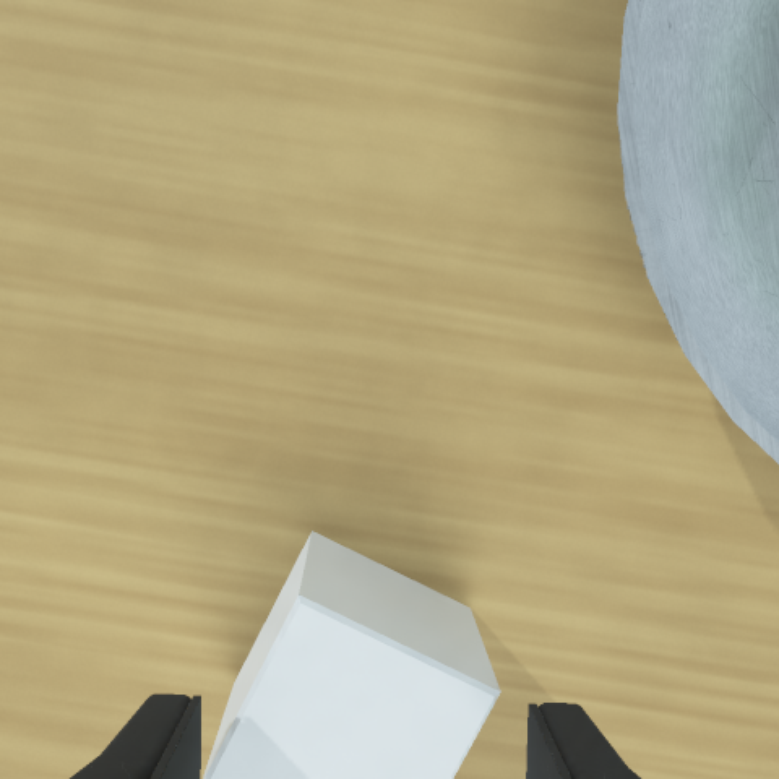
### Is the spot at (362, 198) still farther away than 3 centimetres along the line the tool tip is pointing? True or false?
true

### How far left/right, up/down and in/out from the fingertips is the cube?
left 0.2 centimetres, up 0.8 centimetres, forward 0.9 centimetres

### Work out how the tool tip must move in its own frame to touch the spot at (430, 544).
right 1.7 centimetres, up 2.4 centimetres, forward 5.5 centimetres

### Determine whether the gripper is lined up with the spot at (362, 198) to a tolerance of 5 centimetres. True or false?
false

